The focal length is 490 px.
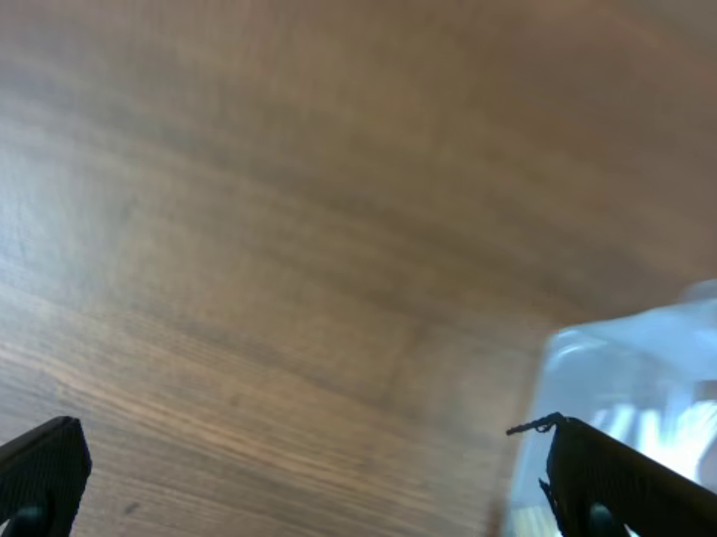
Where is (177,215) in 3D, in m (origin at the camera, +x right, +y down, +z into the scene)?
(-0.095, -0.028, 0.247)

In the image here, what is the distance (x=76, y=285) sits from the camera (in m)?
0.226

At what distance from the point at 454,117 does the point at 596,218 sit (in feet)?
0.377

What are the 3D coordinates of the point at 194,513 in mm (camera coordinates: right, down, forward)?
(-78, 116, 223)

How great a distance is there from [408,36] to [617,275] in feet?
0.669

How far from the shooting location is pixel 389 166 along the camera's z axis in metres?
0.290

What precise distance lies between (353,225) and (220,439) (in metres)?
0.133

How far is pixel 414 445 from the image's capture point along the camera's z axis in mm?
262

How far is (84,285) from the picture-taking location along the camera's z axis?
0.227 meters

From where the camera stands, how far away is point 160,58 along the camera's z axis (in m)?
0.261

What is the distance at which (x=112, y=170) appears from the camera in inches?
9.51

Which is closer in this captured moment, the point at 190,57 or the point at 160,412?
the point at 160,412

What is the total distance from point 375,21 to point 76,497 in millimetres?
304

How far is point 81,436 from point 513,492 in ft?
0.809

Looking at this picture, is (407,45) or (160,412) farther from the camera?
(407,45)

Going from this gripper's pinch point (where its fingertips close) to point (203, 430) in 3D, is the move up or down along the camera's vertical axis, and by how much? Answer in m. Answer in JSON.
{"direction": "down", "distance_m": 0.045}

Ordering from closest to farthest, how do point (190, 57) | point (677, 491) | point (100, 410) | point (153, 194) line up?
point (677, 491), point (100, 410), point (153, 194), point (190, 57)

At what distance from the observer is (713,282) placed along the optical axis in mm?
347

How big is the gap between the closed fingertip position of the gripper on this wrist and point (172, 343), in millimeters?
163

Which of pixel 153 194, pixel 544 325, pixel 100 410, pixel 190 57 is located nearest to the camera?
pixel 100 410

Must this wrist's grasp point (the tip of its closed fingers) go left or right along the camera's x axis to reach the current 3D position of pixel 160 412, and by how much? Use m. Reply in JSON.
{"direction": "left", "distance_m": 0.087}

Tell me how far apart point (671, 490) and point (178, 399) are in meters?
0.211

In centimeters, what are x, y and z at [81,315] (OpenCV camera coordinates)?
(-13.4, 2.3, 22.4)

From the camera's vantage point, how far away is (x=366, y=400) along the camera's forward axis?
0.848 ft

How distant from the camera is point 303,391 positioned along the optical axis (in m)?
0.249

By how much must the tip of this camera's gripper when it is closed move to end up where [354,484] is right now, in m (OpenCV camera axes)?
(0.006, 0.077, 0.153)

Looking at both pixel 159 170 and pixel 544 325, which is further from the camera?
pixel 544 325
